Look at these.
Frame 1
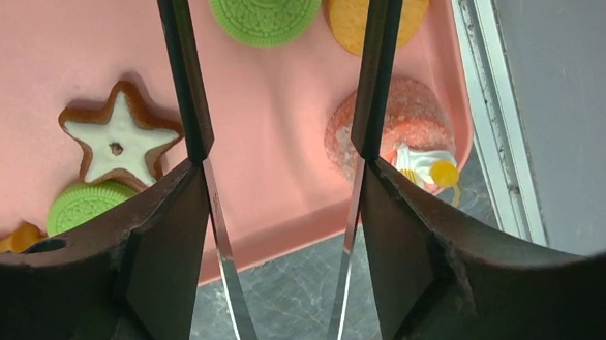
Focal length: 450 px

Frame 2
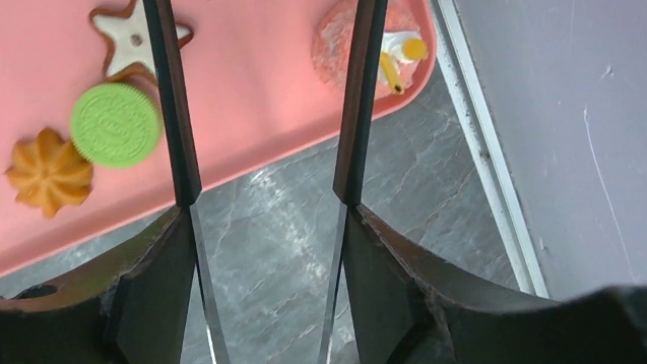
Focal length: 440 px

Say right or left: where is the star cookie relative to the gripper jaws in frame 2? Left.
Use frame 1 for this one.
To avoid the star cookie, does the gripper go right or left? Right.
